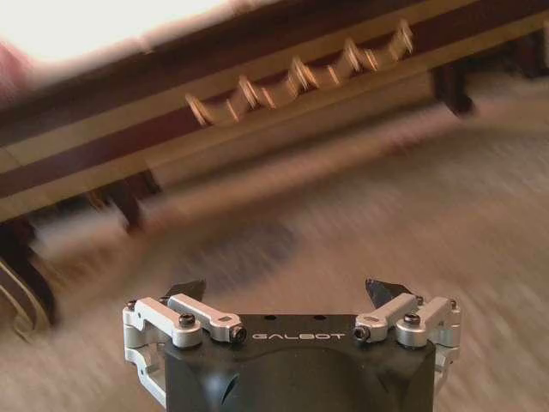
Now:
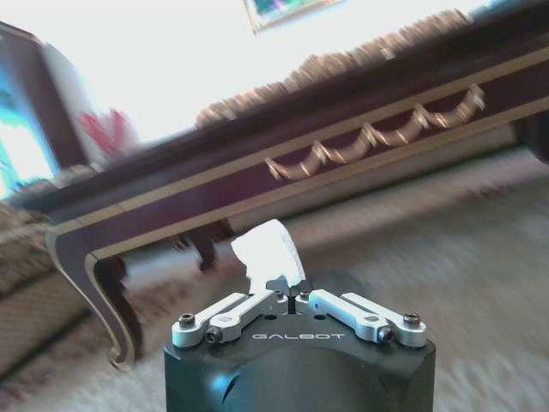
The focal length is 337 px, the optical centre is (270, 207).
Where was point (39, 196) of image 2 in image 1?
out of view
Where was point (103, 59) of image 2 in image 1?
out of view
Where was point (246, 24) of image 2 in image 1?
out of view
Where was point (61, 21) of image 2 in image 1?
out of view
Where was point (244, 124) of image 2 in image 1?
[159, 57]
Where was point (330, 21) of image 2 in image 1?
out of view
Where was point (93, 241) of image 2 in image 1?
out of view
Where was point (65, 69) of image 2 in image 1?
out of view
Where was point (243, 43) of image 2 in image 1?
out of view
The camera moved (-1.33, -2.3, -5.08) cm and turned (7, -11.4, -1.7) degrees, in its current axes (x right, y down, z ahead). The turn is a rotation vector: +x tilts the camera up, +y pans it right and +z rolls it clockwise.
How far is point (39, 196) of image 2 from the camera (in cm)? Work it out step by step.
In image 1: out of view, so can't triangulate
Depth ≈ 76.0 cm
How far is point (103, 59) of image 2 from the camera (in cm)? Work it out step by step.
In image 1: out of view, so can't triangulate
Depth ≈ 270.6 cm
